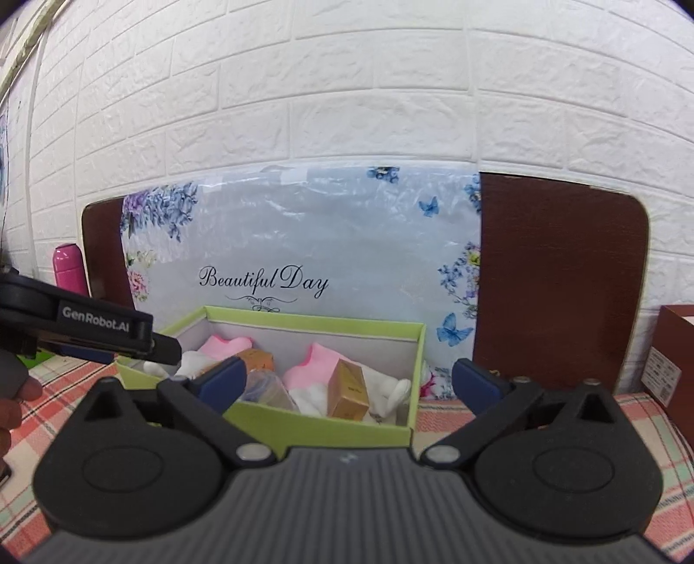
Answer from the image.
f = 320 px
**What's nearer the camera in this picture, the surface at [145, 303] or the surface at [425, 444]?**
The surface at [425, 444].

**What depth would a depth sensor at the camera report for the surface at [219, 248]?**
361 mm.

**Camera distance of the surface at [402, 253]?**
312 mm.

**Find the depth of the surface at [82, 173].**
433 mm.

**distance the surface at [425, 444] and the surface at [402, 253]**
186 mm.

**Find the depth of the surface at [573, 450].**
47 mm.

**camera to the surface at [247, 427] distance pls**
211 mm.

